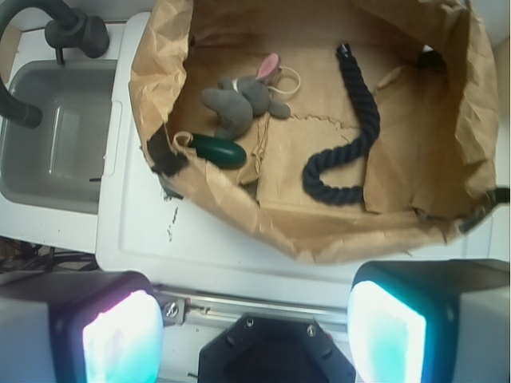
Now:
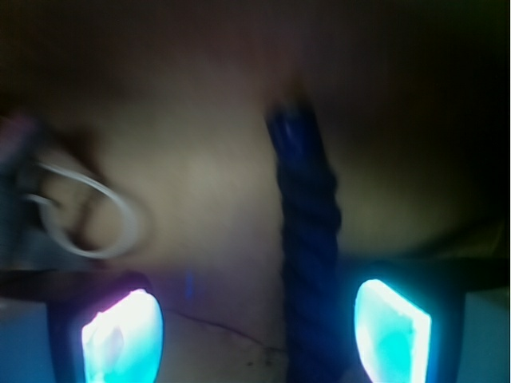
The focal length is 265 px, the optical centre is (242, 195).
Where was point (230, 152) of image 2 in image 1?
[309, 58]
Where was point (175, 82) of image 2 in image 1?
[291, 38]
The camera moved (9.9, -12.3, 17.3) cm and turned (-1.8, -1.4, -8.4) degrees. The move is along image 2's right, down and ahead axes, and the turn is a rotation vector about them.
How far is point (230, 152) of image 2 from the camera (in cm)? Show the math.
Match in image 1: (309, 58)
Lens distortion: small
Without the rotation = (309, 58) rotated by (1.8, 1.4, 8.4) degrees = (338, 58)
Disparity in x = 338 − 230 = 108 px
Pixels from centre = 338 − 242 = 96 px
Depth = (focal length × move right − pixels from centre × move ahead) ÷ disparity = (265 × 9.9 − 96 × 17.3) ÷ 108 = (2623.5 − 1660.8) ÷ 108 = 962.7 ÷ 108 = 8.9 cm
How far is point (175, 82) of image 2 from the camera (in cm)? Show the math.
Match in image 1: (291, 38)
Lens distortion: small
Without the rotation = (291, 38) rotated by (1.8, 1.4, 8.4) degrees = (322, 35)
Disparity in x = 322 − 175 = 147 px
Pixels from centre = 322 − 242 = 80 px
Depth = (focal length × move right − pixels from centre × move ahead) ÷ disparity = (265 × 9.9 − 80 × 17.3) ÷ 147 = (2623.5 − 1384) ÷ 147 = 1239.5 ÷ 147 = 8.4 cm
